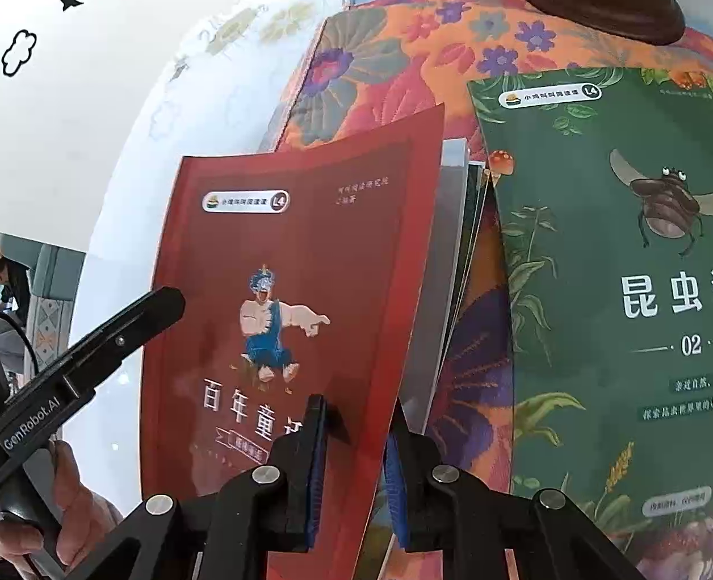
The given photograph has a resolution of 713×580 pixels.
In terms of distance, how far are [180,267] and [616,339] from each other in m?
0.219

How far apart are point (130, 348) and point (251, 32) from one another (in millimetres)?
373

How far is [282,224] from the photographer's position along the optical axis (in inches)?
6.31

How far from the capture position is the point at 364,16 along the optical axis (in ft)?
0.680

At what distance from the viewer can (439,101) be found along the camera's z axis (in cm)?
16.8

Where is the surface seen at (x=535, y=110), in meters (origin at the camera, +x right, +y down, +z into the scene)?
(0.088, -0.090, 0.140)

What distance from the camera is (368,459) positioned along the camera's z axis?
10.9cm

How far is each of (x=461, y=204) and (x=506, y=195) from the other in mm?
24

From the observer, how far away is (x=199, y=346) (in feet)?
0.568

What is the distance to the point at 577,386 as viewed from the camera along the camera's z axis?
11.5cm

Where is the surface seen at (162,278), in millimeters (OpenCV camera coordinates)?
(-115, -9, 184)

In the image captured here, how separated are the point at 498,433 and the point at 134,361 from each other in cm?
31.8

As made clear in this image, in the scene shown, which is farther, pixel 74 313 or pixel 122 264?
pixel 74 313

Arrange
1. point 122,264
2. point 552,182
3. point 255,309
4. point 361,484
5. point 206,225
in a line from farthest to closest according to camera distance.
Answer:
point 122,264, point 206,225, point 255,309, point 552,182, point 361,484

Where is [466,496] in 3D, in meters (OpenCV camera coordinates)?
(0.025, 0.045, 0.065)

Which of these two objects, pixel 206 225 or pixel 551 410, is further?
pixel 206 225

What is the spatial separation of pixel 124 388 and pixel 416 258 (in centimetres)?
33.1

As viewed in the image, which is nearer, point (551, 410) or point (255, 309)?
point (551, 410)

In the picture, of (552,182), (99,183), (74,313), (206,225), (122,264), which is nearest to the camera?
(552,182)

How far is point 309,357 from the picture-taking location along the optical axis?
138 mm

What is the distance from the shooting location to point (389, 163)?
130 millimetres

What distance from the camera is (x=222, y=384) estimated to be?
164 mm

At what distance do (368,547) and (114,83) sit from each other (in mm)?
1463
